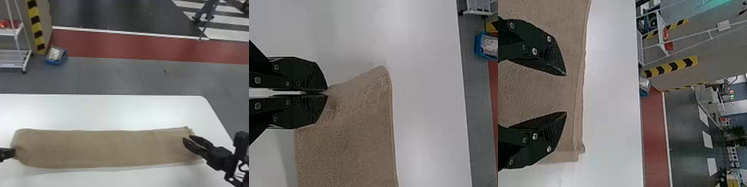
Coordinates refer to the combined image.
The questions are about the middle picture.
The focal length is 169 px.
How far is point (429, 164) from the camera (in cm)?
37.7
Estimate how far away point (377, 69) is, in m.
0.30
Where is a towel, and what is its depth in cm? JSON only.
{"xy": [351, 152], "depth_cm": 28.3}
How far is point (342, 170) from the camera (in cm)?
27.6
